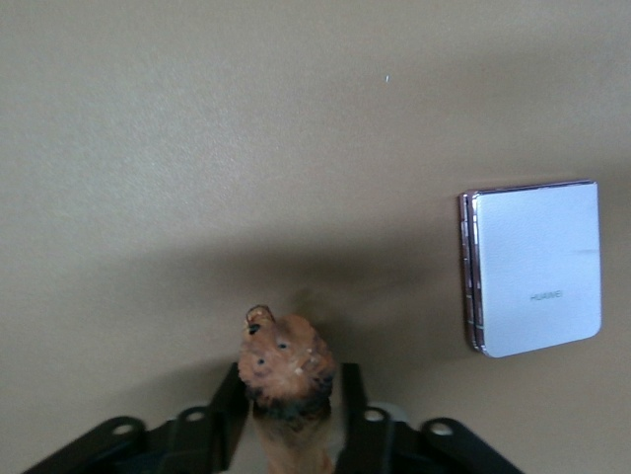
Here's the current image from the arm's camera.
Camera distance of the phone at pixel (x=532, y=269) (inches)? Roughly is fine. About 8 in.
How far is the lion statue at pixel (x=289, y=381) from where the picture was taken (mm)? About 127 mm.
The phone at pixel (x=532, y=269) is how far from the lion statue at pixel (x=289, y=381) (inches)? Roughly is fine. About 6 in.
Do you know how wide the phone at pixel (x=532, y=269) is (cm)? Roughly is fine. About 8 cm.
